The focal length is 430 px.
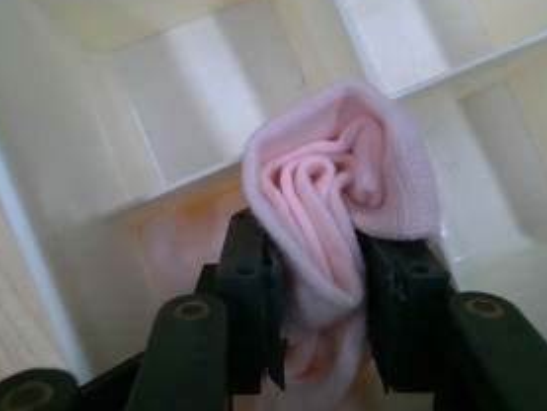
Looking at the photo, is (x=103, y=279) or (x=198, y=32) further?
(x=198, y=32)

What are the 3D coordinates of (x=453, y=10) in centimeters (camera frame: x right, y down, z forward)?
(6.1, -6.6, 14.5)

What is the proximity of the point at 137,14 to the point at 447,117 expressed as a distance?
4.03 inches

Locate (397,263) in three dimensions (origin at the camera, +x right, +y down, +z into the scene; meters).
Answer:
(0.022, 0.010, 0.075)

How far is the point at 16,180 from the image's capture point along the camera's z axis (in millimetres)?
63

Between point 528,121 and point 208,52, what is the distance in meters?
0.11

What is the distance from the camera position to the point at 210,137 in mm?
139

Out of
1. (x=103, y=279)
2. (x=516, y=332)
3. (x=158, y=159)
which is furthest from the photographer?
(x=158, y=159)

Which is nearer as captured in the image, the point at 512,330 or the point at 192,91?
the point at 512,330

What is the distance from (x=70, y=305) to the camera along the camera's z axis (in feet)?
0.21

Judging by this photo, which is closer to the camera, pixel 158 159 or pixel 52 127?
pixel 52 127

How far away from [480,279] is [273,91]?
0.299 ft

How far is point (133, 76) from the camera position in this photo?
0.14 meters

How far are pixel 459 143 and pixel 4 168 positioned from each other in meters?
0.13

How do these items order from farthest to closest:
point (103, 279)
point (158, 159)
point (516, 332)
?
point (158, 159) → point (103, 279) → point (516, 332)

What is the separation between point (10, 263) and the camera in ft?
0.44

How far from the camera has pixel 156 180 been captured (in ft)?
0.45

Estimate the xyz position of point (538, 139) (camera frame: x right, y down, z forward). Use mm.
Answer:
(87, -22, 140)

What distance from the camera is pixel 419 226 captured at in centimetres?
8.2

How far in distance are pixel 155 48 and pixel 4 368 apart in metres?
0.11

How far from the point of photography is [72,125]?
0.320 feet

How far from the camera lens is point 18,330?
0.440 ft

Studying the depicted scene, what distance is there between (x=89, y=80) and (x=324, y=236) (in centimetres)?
8.8
